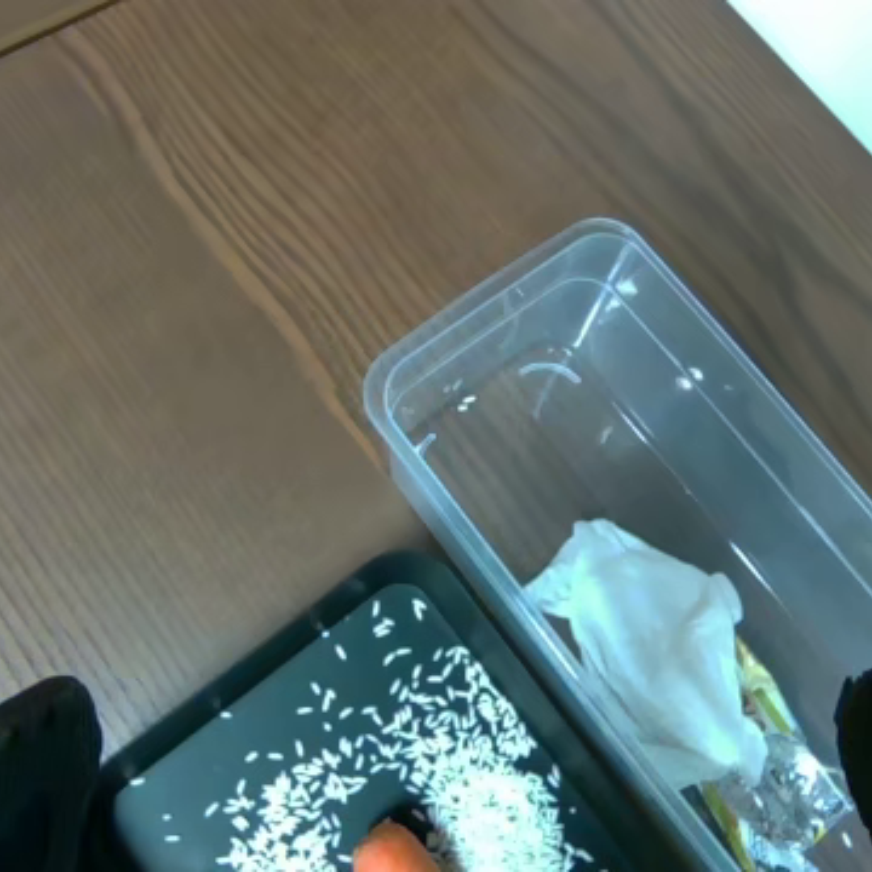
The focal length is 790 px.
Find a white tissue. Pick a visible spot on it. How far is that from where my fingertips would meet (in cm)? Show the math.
Where the fingertips would meet: pixel (461, 714), depth ≈ 9.5 cm
White tissue: pixel (650, 609), depth ≈ 35.8 cm
Forward = object depth - fingertip depth = 35.8 - 9.5 = 26.3 cm
Right of the fingertips ≈ 8.4 cm
Down from the fingertips ≈ 4.5 cm
Total distance = √(forward² + right² + down²) = √(26.3² + 8.4² + 4.5²) = 28.0 cm
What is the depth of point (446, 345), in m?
0.30
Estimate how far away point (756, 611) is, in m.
0.38
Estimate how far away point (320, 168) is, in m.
0.42
